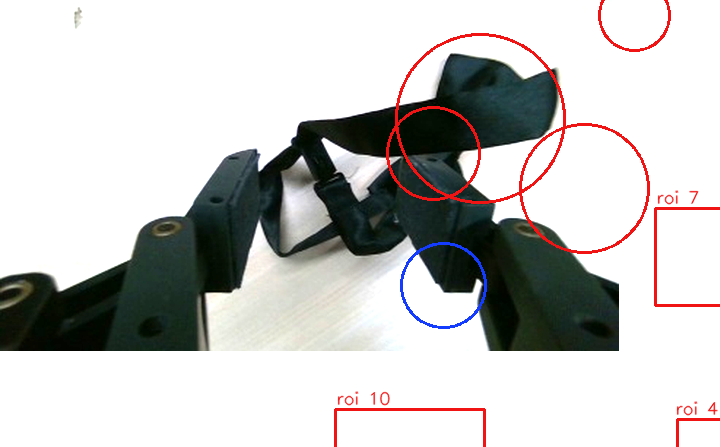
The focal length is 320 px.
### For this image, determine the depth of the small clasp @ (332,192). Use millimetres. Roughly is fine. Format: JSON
{"estimate_mm": 139}

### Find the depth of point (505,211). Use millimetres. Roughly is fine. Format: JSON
{"estimate_mm": 155}

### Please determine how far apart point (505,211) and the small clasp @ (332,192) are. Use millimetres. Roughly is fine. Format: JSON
{"estimate_mm": 89}

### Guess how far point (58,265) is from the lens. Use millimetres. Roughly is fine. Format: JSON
{"estimate_mm": 156}

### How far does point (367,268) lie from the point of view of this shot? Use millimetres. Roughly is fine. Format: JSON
{"estimate_mm": 152}

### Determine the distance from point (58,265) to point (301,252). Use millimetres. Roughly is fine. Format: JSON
{"estimate_mm": 121}

